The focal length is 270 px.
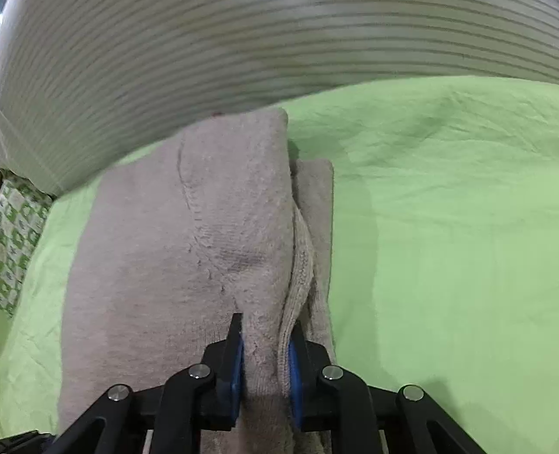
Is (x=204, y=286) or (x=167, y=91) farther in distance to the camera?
(x=167, y=91)

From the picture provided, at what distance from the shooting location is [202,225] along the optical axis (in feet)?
0.425

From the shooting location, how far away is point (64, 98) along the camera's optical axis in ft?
0.612

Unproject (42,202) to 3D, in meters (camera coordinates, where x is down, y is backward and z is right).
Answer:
(-0.070, -0.400, -0.499)

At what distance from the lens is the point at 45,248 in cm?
33.3

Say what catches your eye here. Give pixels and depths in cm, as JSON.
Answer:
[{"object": "garment", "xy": [197, 227], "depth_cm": 13.0}, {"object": "white ribbed blanket", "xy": [223, 53], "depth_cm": 15.5}]

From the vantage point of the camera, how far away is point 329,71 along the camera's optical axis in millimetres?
157

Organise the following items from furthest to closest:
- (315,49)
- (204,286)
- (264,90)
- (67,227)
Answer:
(67,227)
(264,90)
(315,49)
(204,286)

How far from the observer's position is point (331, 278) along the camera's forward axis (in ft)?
0.418

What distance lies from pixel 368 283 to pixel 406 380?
4.8 cm

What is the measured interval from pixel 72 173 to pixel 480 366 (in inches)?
18.24

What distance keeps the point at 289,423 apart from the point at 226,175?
120 millimetres

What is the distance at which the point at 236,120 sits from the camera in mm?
162

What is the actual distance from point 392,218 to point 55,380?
1.270 feet

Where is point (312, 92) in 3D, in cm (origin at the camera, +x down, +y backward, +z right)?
(-9.5, -17.1, 2.4)

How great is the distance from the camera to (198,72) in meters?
0.169

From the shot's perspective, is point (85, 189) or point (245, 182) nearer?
point (245, 182)

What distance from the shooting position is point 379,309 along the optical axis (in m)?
0.110
